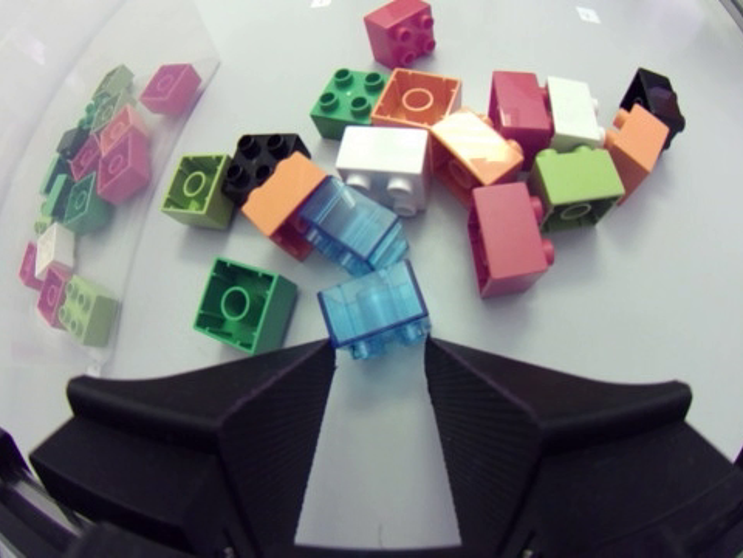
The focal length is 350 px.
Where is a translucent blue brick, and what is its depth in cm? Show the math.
Pixel: (373, 309)
Opposite edges: (328, 328), (421, 298)
Size in the image = sqrt((421 - 328)^2 + (328 - 298)^2) = 98 px
Physical size ≈ 3.0 cm
Distance = focal length * physical size / size in the image = 350 * 3.0 / 98 = 10.7 cm
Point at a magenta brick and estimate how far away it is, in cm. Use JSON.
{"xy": [167, 95], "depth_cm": 17.0}
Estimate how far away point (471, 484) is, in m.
0.063
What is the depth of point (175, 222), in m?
0.172
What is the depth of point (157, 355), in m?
0.149
